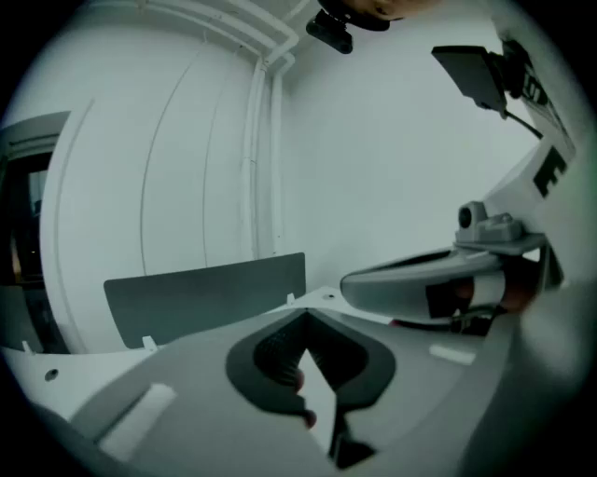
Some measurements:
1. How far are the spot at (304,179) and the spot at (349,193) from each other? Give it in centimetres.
The 3D distance between the spot at (304,179) and the spot at (349,193) comes to 35.3 centimetres.
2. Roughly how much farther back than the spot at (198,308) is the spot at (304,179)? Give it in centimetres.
The spot at (304,179) is farther from the camera than the spot at (198,308) by 55.0 centimetres.
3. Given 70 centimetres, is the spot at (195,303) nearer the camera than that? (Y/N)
Y.
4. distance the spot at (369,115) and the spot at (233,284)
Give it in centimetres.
The vector from the spot at (369,115) to the spot at (233,284) has a length of 113.1 centimetres.
